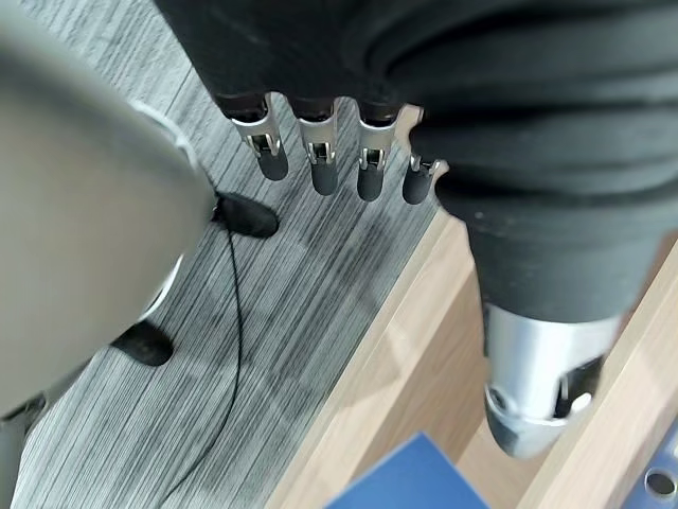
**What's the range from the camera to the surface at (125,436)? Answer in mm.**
approximately 606 millimetres

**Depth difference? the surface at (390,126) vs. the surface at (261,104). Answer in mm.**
approximately 22 millimetres

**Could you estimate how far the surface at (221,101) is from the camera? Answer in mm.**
approximately 104 millimetres

